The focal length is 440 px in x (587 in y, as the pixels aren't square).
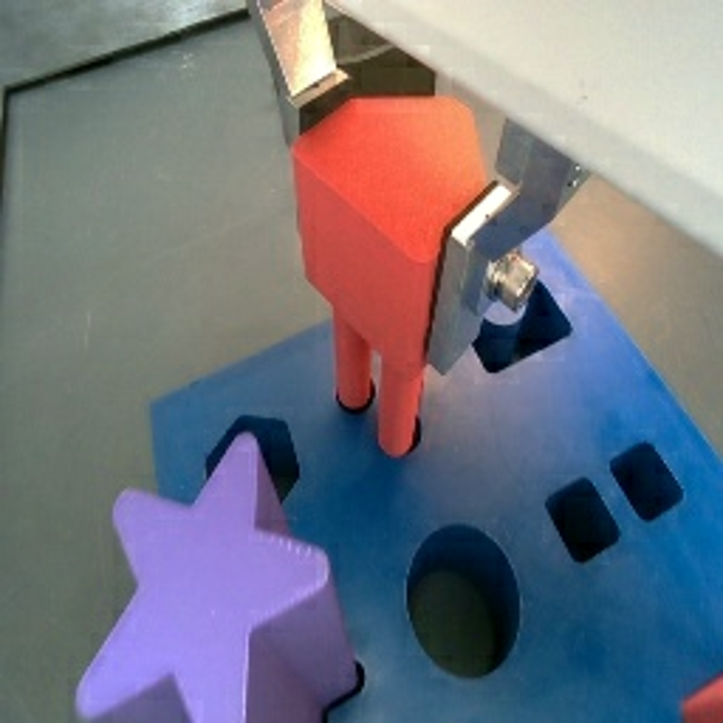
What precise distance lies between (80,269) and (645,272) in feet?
1.345

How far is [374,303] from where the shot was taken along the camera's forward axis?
0.132 metres

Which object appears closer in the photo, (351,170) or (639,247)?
(351,170)

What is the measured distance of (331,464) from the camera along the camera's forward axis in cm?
19.7

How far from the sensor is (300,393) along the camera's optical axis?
214 mm

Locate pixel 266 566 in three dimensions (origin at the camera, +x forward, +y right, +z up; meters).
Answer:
(0.079, -0.015, -0.027)

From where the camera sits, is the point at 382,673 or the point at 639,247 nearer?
the point at 382,673

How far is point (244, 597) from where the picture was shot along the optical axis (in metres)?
0.077

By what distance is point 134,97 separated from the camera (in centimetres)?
43.9

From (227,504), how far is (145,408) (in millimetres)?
219

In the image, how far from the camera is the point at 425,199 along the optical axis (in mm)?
120

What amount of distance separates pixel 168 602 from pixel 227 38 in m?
0.513

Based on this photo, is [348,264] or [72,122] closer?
[348,264]

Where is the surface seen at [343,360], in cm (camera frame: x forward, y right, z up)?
(18.6, -0.4, 0.1)

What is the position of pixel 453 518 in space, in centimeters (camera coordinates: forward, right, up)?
(18.3, 4.2, -4.8)

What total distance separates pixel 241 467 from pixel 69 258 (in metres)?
0.330

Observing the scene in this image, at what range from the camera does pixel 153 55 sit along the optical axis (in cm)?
47.4

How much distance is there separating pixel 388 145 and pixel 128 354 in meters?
0.235

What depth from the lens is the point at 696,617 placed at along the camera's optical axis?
162 mm

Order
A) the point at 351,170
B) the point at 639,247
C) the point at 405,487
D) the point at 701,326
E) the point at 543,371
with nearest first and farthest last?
the point at 351,170 < the point at 405,487 < the point at 543,371 < the point at 701,326 < the point at 639,247

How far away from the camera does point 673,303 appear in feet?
0.945

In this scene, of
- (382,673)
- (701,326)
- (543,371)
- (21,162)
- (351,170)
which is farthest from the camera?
(21,162)

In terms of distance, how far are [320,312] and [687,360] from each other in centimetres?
23.1
